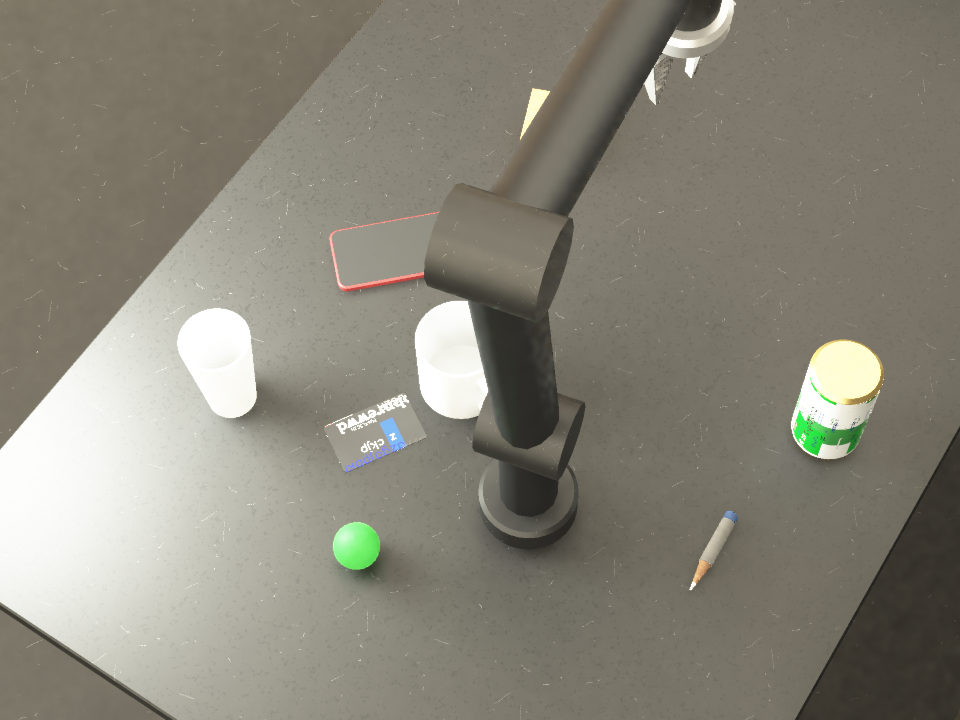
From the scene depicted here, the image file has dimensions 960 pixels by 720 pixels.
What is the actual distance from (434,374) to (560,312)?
181mm

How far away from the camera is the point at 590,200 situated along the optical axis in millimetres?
1717

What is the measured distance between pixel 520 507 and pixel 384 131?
0.482 metres

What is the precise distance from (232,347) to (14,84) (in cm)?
148.1

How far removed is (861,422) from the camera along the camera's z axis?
4.953 ft

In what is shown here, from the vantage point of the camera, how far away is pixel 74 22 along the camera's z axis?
9.611ft

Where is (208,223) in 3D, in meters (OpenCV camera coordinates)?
(-0.280, -0.141, 1.713)

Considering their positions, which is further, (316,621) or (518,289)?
(316,621)

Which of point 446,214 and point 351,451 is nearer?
point 446,214

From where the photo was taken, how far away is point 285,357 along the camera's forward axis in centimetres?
163.6

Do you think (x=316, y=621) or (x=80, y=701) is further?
(x=80, y=701)

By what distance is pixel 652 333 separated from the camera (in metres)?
1.640

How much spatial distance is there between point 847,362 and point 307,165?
2.001 ft

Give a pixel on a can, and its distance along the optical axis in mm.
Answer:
(837,398), 1466 mm

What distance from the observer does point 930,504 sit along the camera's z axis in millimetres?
2455

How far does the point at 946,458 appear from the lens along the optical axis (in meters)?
2.490

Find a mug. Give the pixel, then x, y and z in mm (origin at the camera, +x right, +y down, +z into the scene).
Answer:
[450,355], at (-29, -4, 1628)

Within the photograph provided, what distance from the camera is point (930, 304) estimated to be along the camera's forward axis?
1649 mm

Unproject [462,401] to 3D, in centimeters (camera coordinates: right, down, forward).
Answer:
(-1.7, 3.9, 156.7)
